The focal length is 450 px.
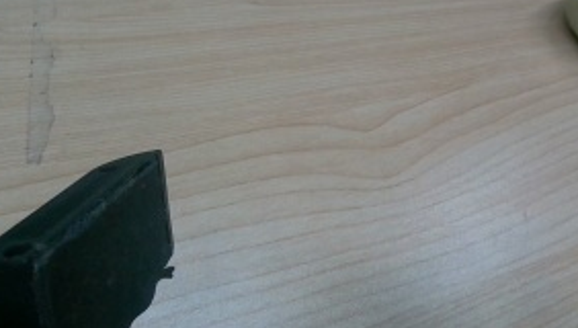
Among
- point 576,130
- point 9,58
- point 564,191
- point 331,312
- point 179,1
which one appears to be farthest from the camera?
point 179,1

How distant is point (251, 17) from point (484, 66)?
0.12 metres

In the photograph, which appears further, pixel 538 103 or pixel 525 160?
pixel 538 103

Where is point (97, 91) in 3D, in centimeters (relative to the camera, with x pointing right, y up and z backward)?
(-7.8, 3.0, -19.3)

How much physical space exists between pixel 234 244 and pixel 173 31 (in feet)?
0.42

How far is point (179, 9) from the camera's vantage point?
240mm

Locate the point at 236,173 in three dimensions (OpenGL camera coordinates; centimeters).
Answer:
(-1.8, -0.3, -16.3)

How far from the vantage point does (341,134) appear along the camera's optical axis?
0.580ft

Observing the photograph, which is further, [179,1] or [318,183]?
[179,1]

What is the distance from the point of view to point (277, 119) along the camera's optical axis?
0.597 ft

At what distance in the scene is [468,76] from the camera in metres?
0.20

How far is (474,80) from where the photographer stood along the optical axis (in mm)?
202

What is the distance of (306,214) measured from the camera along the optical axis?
0.15 metres

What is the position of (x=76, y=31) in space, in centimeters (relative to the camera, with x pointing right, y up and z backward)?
(-10.0, 6.3, -22.3)

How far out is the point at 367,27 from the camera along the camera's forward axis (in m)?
0.23

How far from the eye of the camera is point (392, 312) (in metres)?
0.13

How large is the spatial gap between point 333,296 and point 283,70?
0.364ft

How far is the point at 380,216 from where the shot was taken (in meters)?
0.15

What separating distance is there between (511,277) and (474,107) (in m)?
0.08

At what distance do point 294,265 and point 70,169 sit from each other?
0.284ft

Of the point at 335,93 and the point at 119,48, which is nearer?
the point at 335,93

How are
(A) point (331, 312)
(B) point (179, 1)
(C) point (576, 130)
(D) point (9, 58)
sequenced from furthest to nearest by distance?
1. (B) point (179, 1)
2. (D) point (9, 58)
3. (C) point (576, 130)
4. (A) point (331, 312)
